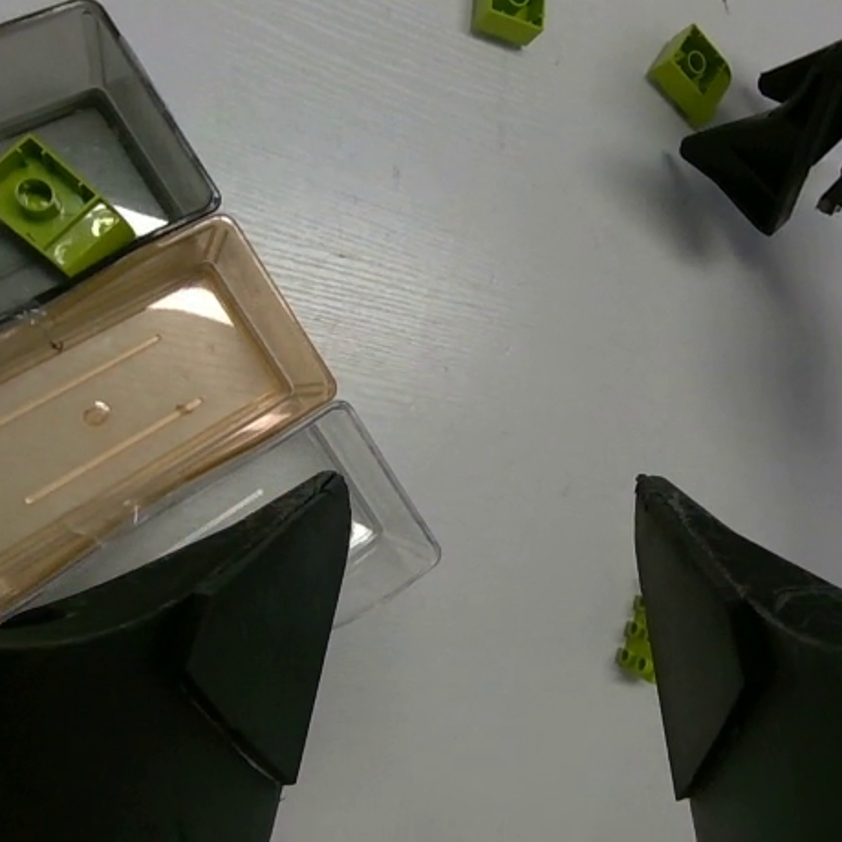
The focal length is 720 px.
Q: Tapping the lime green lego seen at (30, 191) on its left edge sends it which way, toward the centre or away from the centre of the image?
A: toward the centre
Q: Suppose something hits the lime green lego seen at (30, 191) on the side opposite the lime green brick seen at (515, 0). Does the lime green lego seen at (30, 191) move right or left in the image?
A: right
